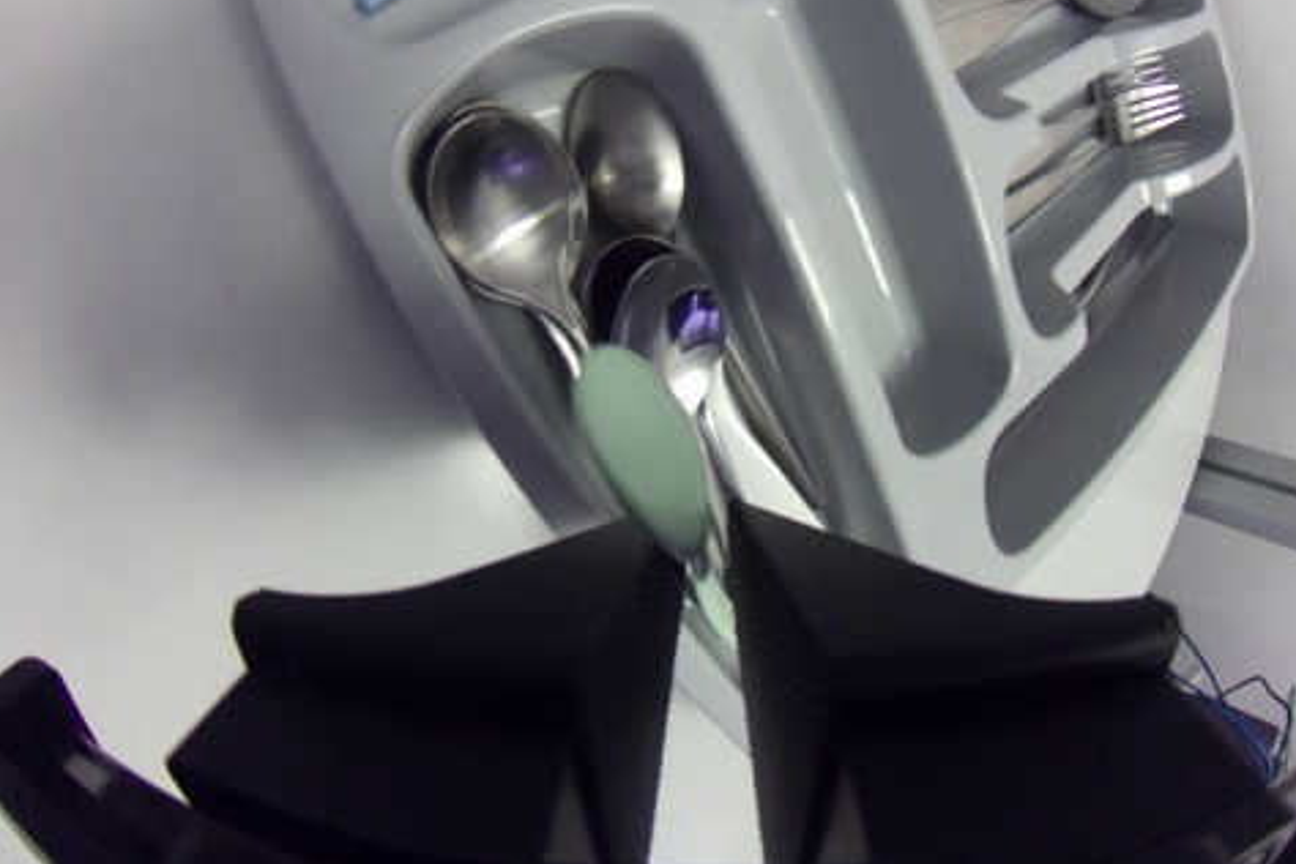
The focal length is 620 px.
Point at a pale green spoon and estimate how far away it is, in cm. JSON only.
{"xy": [641, 449], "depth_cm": 8.3}
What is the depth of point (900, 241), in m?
0.159
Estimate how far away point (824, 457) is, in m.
0.153
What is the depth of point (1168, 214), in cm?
27.4
